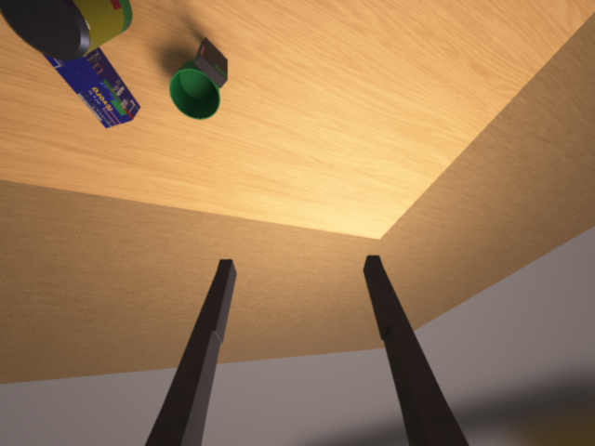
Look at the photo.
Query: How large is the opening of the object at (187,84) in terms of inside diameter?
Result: around 56 mm
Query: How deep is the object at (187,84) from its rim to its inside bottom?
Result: around 55 mm
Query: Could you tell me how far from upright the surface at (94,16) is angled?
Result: around 0°
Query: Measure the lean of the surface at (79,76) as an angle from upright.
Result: around 90°
